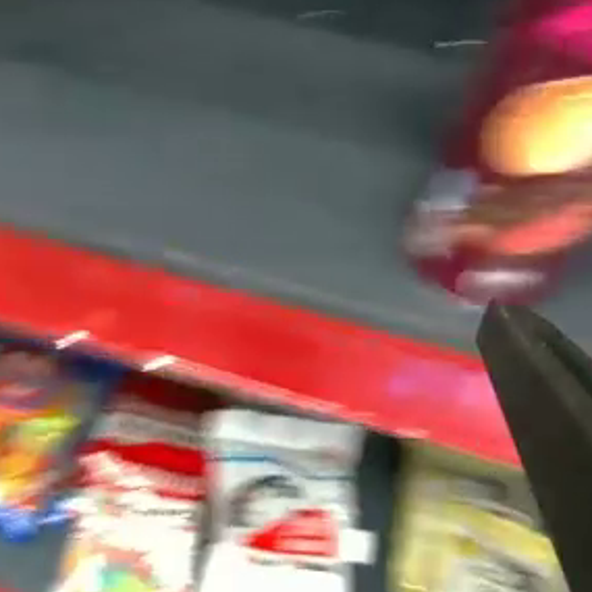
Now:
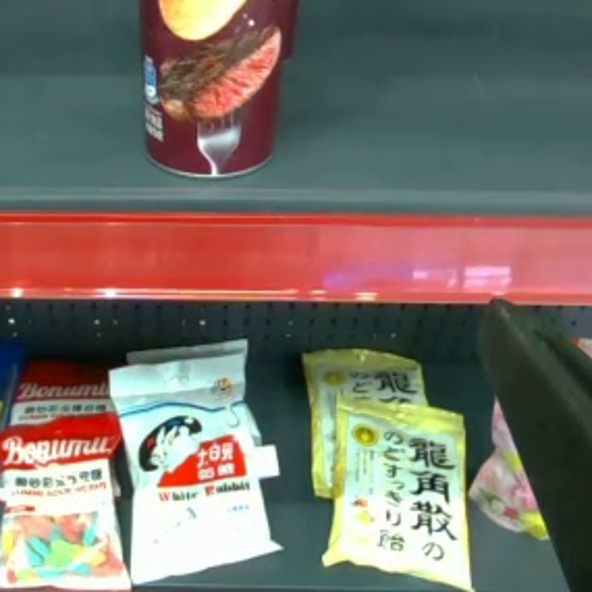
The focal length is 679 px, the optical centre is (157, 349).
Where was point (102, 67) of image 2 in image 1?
[347, 128]
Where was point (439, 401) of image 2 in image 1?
[546, 527]
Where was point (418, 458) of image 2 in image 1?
[519, 587]
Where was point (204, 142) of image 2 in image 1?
[491, 275]
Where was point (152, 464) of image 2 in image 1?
[242, 520]
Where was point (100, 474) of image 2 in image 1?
[185, 515]
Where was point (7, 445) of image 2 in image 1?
[98, 456]
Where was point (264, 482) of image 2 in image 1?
[353, 569]
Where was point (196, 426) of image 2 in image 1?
[294, 491]
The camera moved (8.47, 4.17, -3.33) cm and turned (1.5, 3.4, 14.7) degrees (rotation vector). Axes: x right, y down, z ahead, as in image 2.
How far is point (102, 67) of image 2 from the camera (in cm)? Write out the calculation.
Match in image 1: (347, 128)
Lens distortion: small
With the camera's turn undone = (347, 128) rotated by (-1.5, -3.4, -14.7) degrees = (245, 115)
Disparity in x = 245 - 102 = 143 px
Pixels from centre = 245 - 157 = 88 px
Depth = (focal length * move right - pixels from centre * move ahead) / disparity = (679 * 8.47 - 88 * (-3.33)) / 143 = (5751.13 - (-293.04)) / 143 = 6044.17 / 143 = 42.3 cm
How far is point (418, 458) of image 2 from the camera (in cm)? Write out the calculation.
Match in image 1: (519, 587)
Lens distortion: small
With the camera's turn undone = (519, 587) rotated by (-1.5, -3.4, -14.7) degrees = (521, 506)
Disparity in x = 521 - 418 = 103 px
Pixels from centre = 521 - 157 = 364 px
Depth = (focal length * move right - pixels from centre * move ahead) / disparity = (679 * 8.47 - 364 * (-3.33)) / 103 = (5751.13 - (-1212.12)) / 103 = 6963.25 / 103 = 67.6 cm
